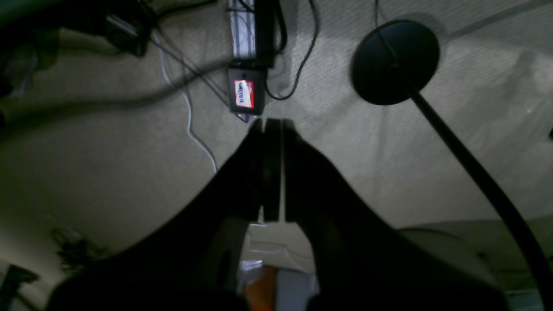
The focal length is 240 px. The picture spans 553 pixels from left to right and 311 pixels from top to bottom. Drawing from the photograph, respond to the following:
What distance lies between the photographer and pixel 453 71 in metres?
0.415

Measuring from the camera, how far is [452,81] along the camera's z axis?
42.5cm

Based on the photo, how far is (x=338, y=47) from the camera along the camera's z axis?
405 millimetres

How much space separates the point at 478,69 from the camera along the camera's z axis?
409 millimetres

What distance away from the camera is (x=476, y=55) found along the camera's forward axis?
1.302 ft
